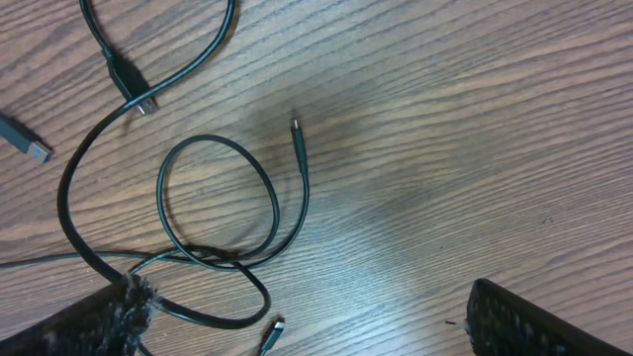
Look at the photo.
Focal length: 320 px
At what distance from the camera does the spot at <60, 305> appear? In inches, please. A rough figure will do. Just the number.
11
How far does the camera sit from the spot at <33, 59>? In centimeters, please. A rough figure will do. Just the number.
22
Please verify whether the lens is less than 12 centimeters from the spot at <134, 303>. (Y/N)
Y
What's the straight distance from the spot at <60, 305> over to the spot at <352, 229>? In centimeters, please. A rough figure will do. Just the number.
26
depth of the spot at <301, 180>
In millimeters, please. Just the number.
245
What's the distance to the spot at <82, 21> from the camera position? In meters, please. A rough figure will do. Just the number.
0.22
